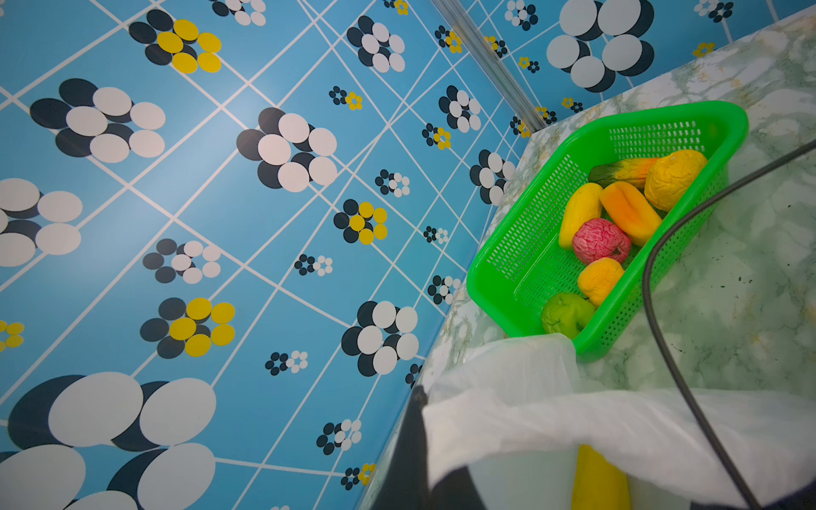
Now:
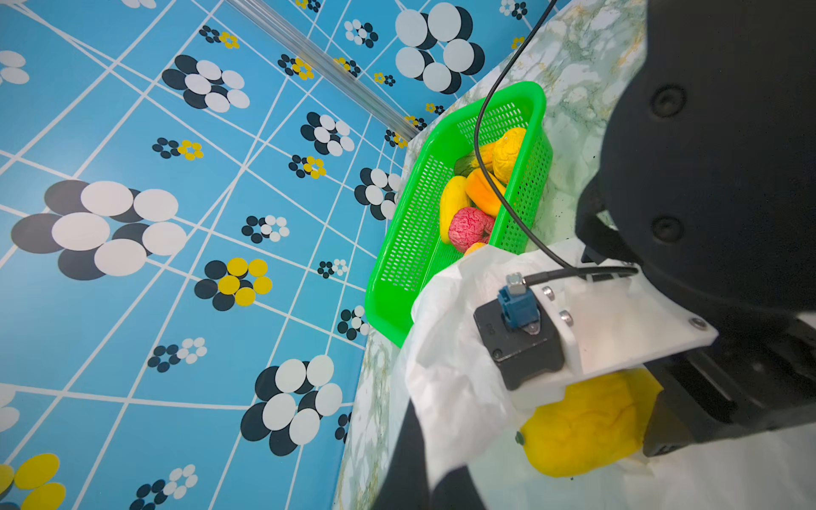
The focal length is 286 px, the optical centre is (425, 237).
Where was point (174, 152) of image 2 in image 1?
[342, 100]
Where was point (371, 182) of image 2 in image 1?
[487, 165]
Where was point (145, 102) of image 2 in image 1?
[331, 54]
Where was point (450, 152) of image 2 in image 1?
[590, 156]
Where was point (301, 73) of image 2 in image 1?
[451, 46]
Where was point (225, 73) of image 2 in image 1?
[391, 37]
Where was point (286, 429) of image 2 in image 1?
[371, 356]
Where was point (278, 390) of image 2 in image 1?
[372, 322]
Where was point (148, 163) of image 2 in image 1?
[324, 105]
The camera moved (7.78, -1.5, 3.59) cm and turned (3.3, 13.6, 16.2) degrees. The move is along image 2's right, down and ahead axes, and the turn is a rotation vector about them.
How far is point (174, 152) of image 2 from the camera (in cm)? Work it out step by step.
In image 1: (342, 100)
Lens distortion: small, but non-square pixels can throw off triangulation
Depth ≈ 51.9 cm
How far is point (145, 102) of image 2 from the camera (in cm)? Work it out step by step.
In image 1: (331, 54)
Lens distortion: small, but non-square pixels can throw off triangulation
Depth ≈ 50.9 cm
